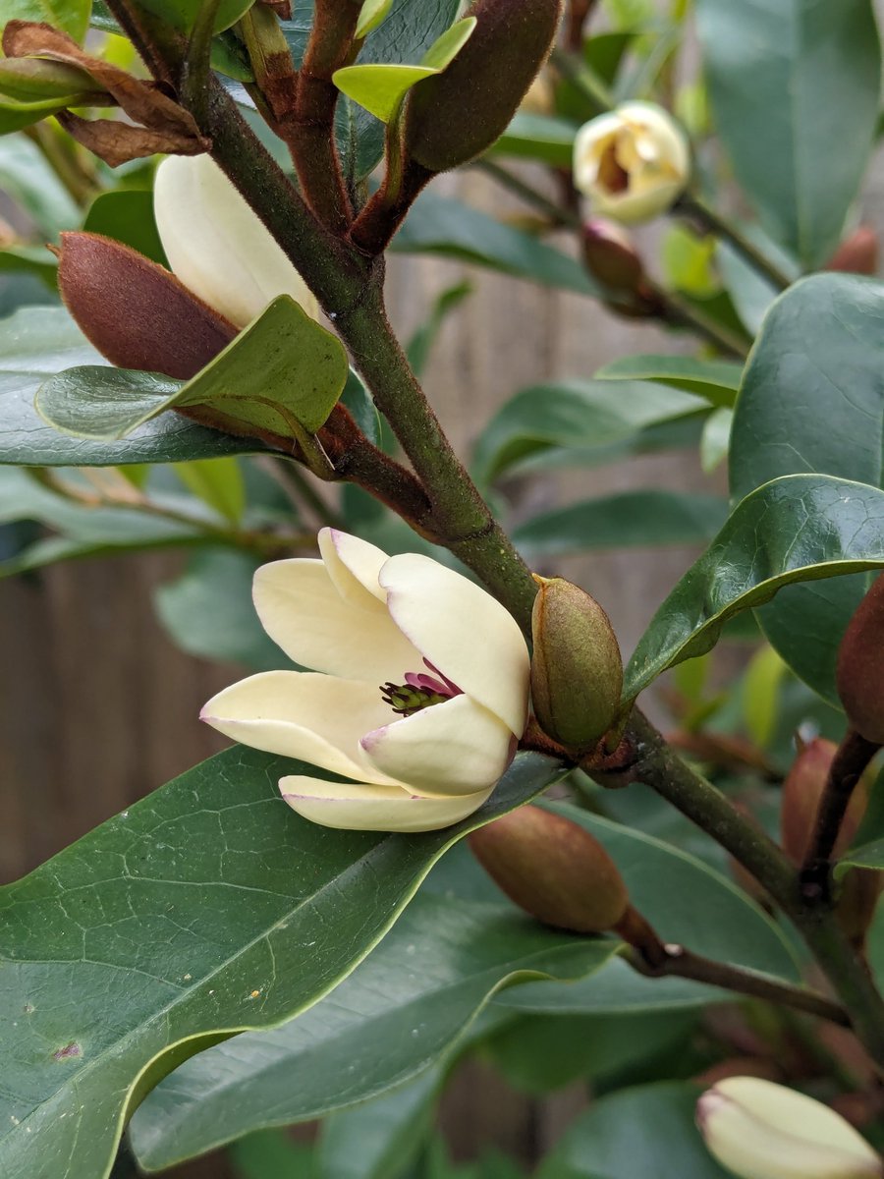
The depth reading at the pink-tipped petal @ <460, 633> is 16.9 cm.
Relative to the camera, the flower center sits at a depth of 19.0 cm.
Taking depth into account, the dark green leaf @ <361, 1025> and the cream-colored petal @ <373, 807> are 5.7 cm apart.
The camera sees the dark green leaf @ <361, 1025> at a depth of 21.7 cm.
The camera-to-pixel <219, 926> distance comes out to 17.8 cm.
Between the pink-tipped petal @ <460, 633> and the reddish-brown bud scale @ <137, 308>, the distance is 4.6 cm.
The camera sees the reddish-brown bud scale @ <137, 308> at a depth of 17.2 cm.
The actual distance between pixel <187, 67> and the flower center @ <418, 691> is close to 7.2 cm.
